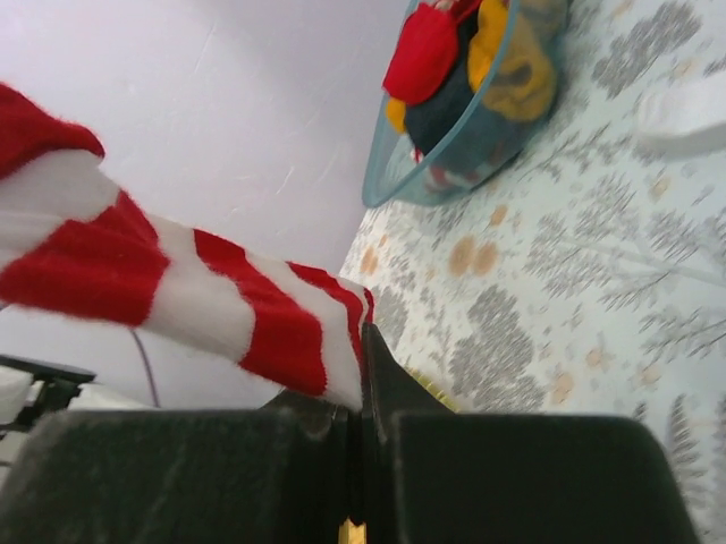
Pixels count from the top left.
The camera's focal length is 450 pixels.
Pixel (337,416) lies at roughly 74 millimeters from the camera.
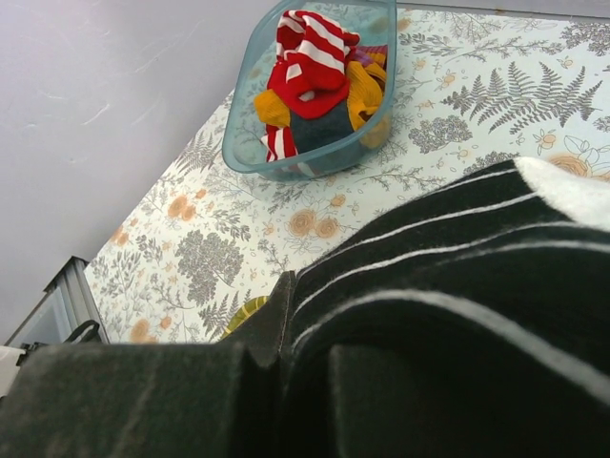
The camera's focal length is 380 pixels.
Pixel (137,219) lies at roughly 708 millimeters from the camera.
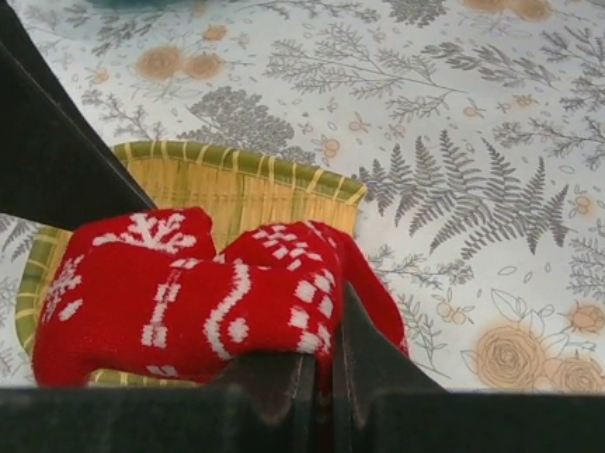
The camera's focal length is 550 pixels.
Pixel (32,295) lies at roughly 353 millimeters from the camera.
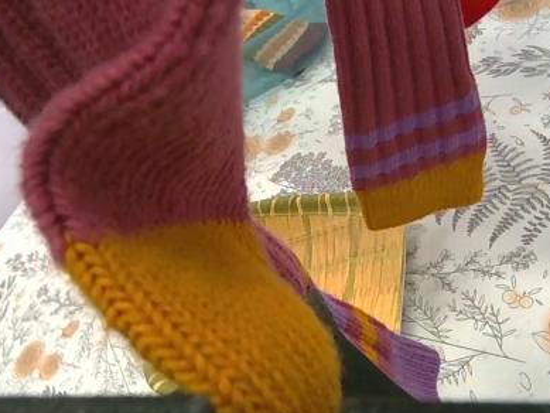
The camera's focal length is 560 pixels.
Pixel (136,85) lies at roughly 66 millimeters from the camera.
